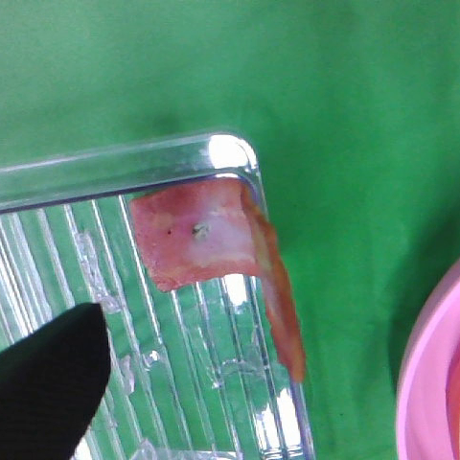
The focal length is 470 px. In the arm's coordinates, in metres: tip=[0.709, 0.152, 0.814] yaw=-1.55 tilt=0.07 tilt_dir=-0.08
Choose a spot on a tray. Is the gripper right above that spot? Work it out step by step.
Tray: at (200, 390)
Spot straight below the gripper: (291, 227)
Gap right in the picture ~ -0.041 m
Gap up in the picture ~ -0.080 m
Picture right, in the arm's axes = (cos(yaw), sin(yaw)) = (cos(-1.55), sin(-1.55)) = (0.021, -1.000)
Picture up, in the arm's axes = (-sin(yaw), cos(yaw)) = (1.000, 0.021)
Move = gap right * picture right + gap up * picture up = -0.041 * (0.021, -1.000) + (-0.080) * (1.000, 0.021) = (-0.081, 0.039) m
New position = tip + move = (0.709, 0.152) + (-0.081, 0.039) = (0.628, 0.191) m
Distance to move = sqrt((-0.081)**2 + 0.039**2) = 0.090 m
Lined up (within 0.02 m)? 0.090 >= 0.02, so no
